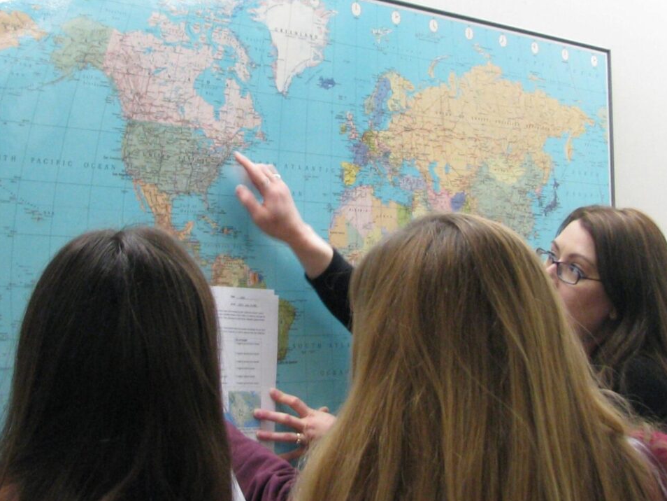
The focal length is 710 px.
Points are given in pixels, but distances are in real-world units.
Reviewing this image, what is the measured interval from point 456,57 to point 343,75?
0.34 meters

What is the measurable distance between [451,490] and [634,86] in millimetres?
1778

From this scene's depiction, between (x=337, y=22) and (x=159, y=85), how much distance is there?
1.48ft

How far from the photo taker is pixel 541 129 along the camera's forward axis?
1871mm

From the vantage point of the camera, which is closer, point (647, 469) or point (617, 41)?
point (647, 469)

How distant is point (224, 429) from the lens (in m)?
0.78

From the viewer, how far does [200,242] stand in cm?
136

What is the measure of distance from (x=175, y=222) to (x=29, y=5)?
0.45 m

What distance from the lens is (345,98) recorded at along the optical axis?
1.56m

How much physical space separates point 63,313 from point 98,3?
781 mm

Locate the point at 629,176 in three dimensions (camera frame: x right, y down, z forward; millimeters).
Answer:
(855, -212, 2130)

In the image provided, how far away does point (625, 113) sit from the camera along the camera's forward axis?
7.03 ft

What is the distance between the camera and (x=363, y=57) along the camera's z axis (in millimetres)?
1600

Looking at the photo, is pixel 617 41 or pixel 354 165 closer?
pixel 354 165

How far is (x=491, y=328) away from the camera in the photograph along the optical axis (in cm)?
82

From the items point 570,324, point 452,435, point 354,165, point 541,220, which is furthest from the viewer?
point 541,220

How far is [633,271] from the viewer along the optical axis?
1495 mm

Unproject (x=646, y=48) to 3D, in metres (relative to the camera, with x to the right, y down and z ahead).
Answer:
(0.93, -0.60, 2.21)

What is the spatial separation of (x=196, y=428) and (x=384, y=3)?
1.21m

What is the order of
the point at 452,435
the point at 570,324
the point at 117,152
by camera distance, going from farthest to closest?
the point at 117,152 > the point at 570,324 > the point at 452,435

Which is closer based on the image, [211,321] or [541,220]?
[211,321]

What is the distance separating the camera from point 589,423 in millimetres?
821

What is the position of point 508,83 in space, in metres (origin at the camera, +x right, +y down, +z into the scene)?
(0.44, -0.42, 1.83)
